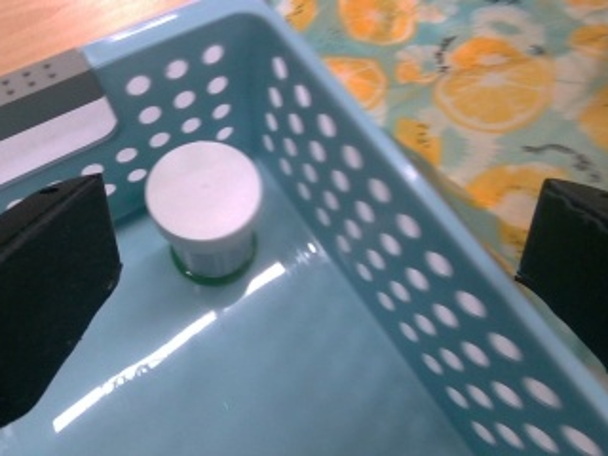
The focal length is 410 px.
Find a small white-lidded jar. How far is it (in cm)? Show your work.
Location: (206, 204)
Edges: (149, 209), (259, 209)
Apparent span = 259 - 149 = 110 px
Physical span ≈ 3.8 cm
Distance from the camera = focal length × physical span / apparent span = 410 × 3.8 / 110 = 14.2 cm
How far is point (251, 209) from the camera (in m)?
0.145
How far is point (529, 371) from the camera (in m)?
0.116
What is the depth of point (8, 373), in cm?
6.0
